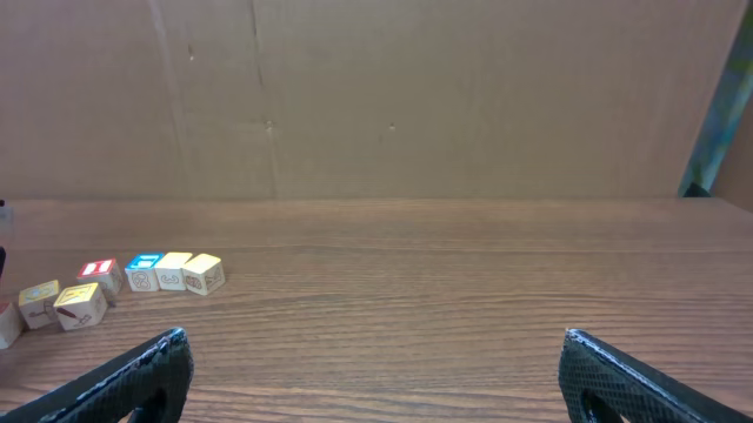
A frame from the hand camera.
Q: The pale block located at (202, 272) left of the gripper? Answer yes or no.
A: Yes
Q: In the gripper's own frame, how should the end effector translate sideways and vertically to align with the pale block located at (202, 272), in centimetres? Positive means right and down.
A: [-17.9, 15.2]
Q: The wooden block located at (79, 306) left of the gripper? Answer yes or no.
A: Yes
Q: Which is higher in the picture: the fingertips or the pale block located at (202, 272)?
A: The pale block located at (202, 272)
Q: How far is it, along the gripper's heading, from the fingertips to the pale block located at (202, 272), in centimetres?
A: 26.0
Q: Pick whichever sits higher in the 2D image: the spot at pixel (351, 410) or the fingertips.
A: The fingertips
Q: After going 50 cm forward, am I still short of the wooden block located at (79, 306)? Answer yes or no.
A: No
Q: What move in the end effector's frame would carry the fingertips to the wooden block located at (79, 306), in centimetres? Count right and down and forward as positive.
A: [-27.8, 15.9, 21.2]
